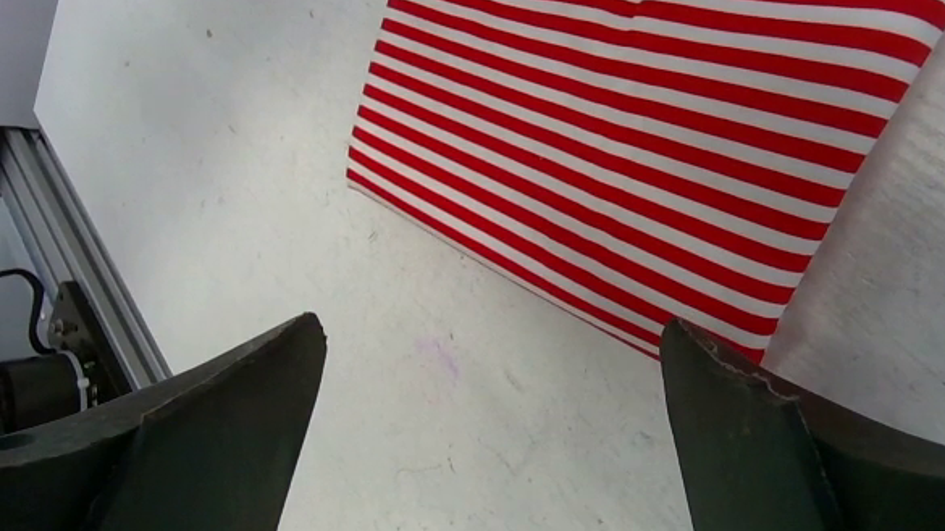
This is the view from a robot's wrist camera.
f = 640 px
1. Is the striped cloth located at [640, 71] on the gripper's right or left side? Return JSON.
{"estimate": "right"}
2. How much approach distance remains between the fingertips and the striped cloth in metres? Return JSON.
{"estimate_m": 0.09}
